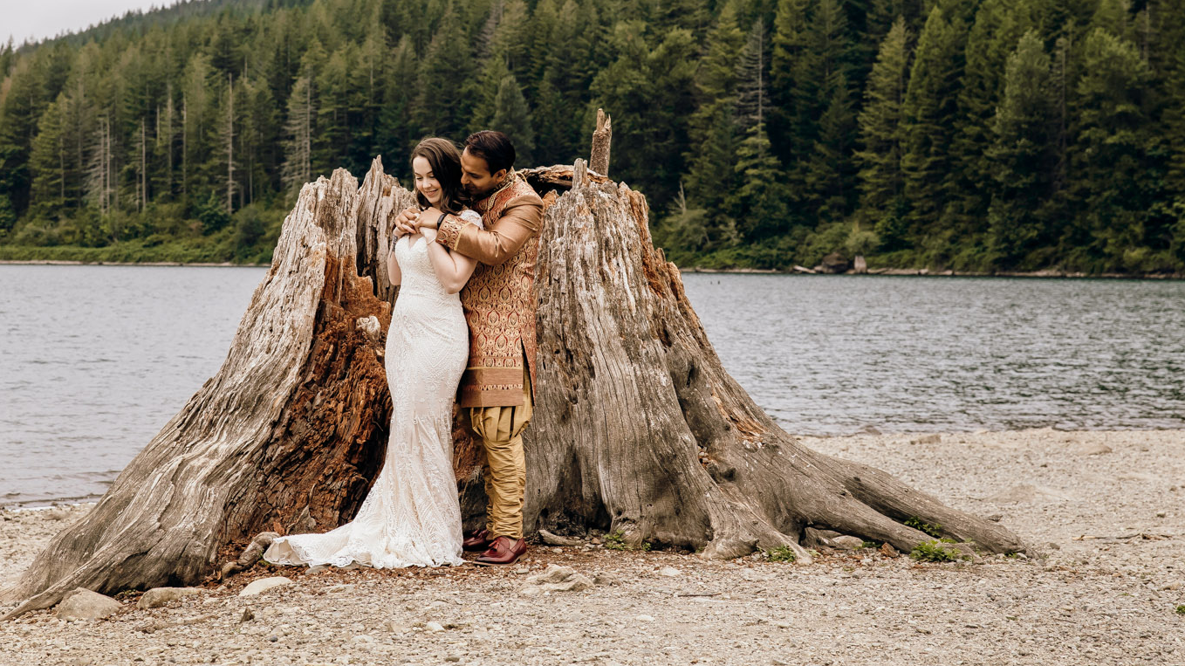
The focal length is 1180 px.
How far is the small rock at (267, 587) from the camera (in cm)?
772.3
